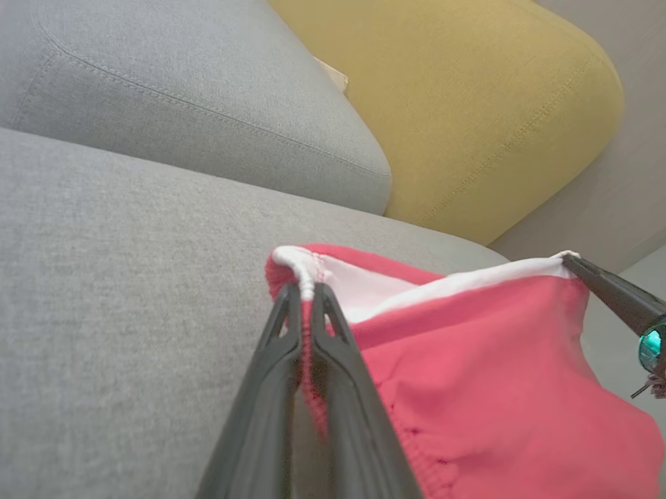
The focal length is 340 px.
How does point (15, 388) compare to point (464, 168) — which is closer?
point (15, 388)

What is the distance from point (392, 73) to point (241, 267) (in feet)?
2.277

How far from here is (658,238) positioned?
0.668 meters

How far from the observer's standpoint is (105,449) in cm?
8.0

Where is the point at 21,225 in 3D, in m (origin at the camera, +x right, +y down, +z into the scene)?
(-0.111, -0.009, 0.110)

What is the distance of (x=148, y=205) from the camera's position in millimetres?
157

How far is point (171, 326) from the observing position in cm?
11.6

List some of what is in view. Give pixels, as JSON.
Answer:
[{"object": "red garment", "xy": [484, 375]}]

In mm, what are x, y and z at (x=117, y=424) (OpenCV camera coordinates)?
(-59, 48, 85)

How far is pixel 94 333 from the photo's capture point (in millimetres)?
99

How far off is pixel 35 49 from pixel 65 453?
36.5 centimetres

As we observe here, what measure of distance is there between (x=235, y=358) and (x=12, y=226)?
3.63 inches

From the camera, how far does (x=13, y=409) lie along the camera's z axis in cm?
7.4

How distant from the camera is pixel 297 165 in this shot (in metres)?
0.459

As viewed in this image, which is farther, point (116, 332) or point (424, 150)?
point (424, 150)

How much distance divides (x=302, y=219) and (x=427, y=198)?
458 millimetres

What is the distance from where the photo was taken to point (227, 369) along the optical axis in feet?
0.384

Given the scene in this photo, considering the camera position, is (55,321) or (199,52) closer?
(55,321)
